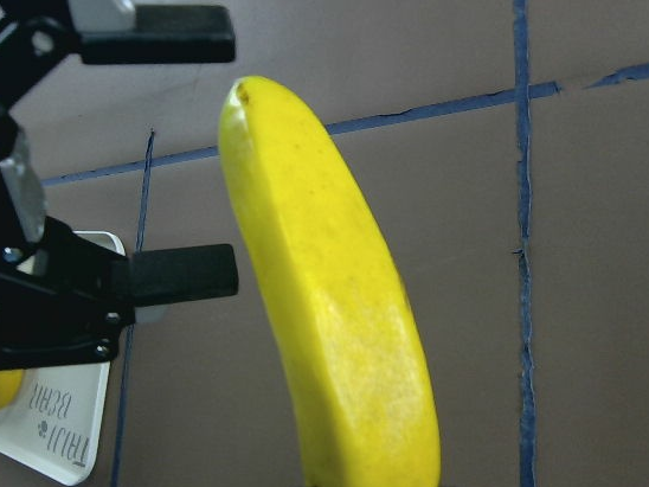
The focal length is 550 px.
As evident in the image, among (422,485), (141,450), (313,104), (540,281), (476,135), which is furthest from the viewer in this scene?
(141,450)

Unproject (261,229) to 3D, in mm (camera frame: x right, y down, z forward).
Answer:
(-15, -3, 132)

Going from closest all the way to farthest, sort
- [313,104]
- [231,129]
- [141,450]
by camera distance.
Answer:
[231,129] → [313,104] → [141,450]

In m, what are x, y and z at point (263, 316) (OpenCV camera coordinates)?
(-0.053, 0.064, 0.477)

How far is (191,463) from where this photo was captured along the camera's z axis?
0.499 m

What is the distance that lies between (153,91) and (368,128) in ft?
0.962

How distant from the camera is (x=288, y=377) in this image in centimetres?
13.1

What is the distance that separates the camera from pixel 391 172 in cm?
42.8

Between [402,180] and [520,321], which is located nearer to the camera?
[520,321]

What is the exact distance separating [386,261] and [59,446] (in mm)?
602

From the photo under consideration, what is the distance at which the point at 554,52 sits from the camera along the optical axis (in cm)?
37.0

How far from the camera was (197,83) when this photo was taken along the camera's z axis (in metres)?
0.572

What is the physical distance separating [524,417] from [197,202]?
354 mm

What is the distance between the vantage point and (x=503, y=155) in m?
0.380

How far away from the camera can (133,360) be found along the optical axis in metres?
0.563

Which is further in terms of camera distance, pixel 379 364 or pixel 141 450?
pixel 141 450

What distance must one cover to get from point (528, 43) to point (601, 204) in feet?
0.416

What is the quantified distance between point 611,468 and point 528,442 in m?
0.047

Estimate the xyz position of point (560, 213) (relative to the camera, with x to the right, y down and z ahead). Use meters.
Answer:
(0.153, -0.019, 0.354)

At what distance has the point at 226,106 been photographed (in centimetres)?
14.9

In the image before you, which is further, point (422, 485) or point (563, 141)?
point (563, 141)

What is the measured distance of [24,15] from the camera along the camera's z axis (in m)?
0.159
